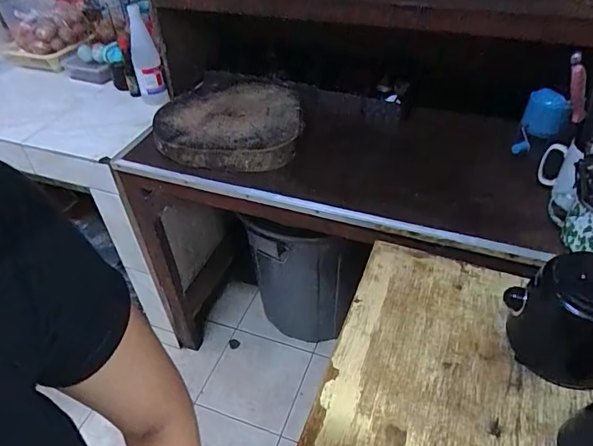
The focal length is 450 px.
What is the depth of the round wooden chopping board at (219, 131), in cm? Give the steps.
Opposite edges: (152, 125), (304, 125)
Real span ≈ 36.2 cm
Apparent span = 304 - 152 = 152 px
Depth = focal length · real span / apparent span = 450 · 36.2 / 152 = 107.2 cm
